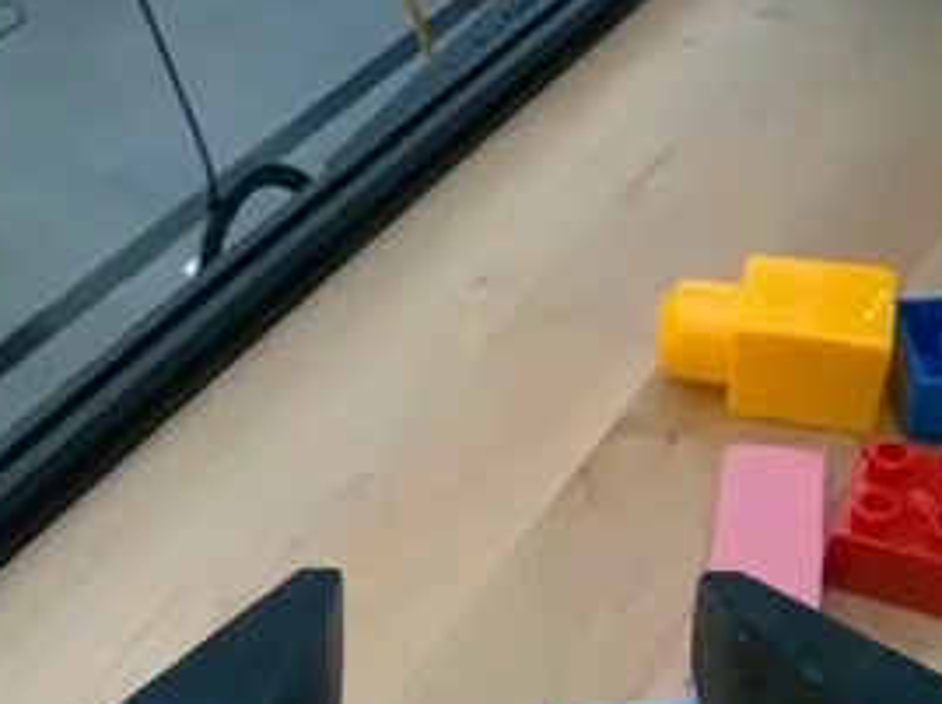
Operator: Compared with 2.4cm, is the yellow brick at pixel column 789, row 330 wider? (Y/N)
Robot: Y
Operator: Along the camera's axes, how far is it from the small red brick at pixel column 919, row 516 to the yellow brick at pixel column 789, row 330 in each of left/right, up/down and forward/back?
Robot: 2.0cm to the left / 4.4cm up / 2.9cm forward
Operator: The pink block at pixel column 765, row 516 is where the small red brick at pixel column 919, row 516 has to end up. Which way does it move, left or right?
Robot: left
